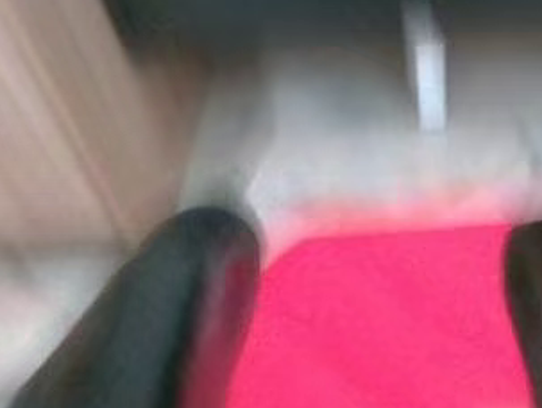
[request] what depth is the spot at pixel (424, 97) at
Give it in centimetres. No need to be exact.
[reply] 101 cm
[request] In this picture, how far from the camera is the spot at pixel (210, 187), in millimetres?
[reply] 1043 mm
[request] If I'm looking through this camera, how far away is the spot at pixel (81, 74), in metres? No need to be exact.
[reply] 0.78 m
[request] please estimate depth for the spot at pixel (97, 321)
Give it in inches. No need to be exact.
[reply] 3 in
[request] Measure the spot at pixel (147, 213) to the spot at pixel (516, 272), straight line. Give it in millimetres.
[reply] 847 mm
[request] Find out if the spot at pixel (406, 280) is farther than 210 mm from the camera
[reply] Yes
